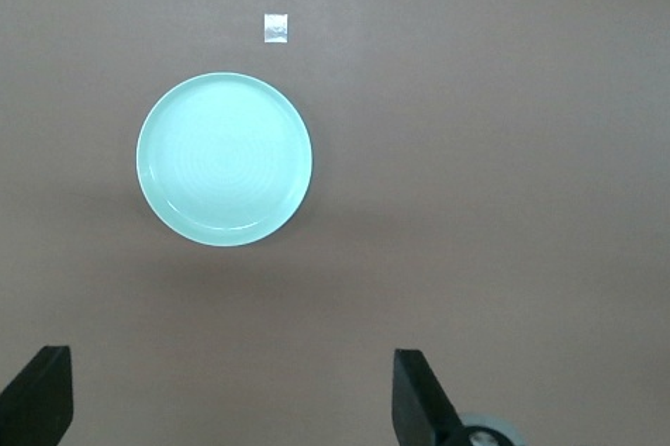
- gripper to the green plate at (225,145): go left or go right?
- Left
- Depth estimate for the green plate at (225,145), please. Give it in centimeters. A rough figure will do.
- 59 centimetres
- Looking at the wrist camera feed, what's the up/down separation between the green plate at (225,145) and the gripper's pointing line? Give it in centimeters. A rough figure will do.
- Up: 4 centimetres
